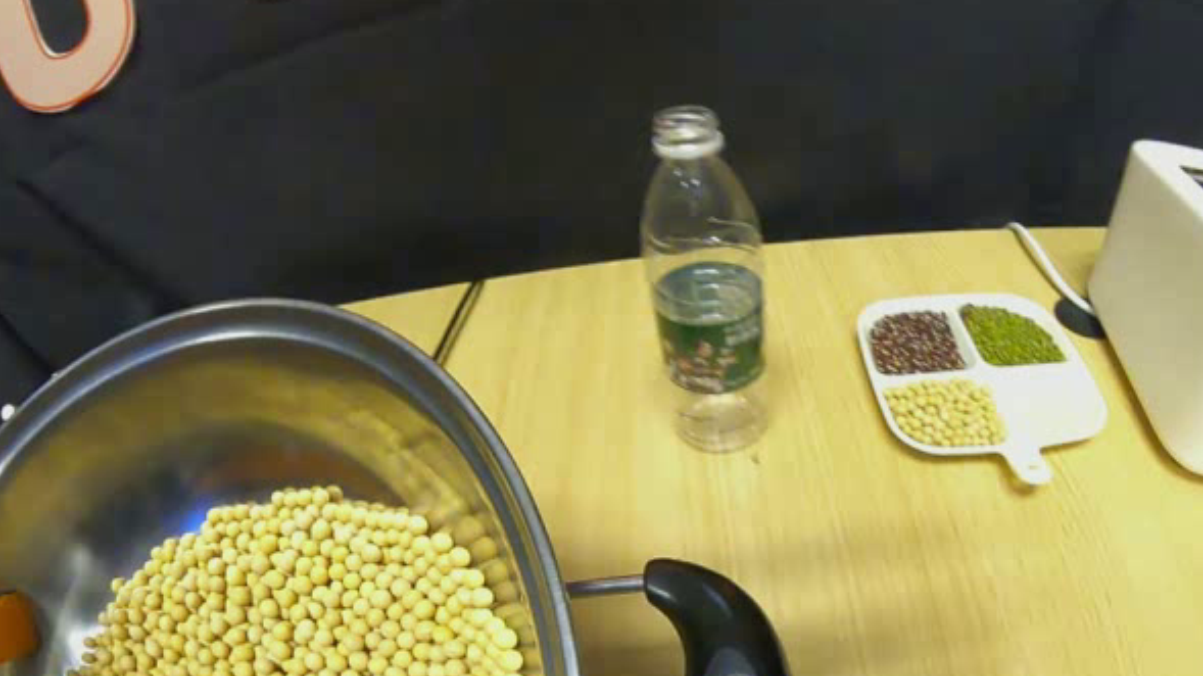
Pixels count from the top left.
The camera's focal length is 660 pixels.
Given the bottle at column 695, row 229 and the white tray at column 1050, row 403, return the one farther from the camera. Answer: The white tray
Does the bottle at column 695, row 229 stretch wider than 80 mm? Answer: No
How far from the white tray at column 1050, row 403 is the bottle at column 695, row 229? In millimeters, please. Answer: 281 mm
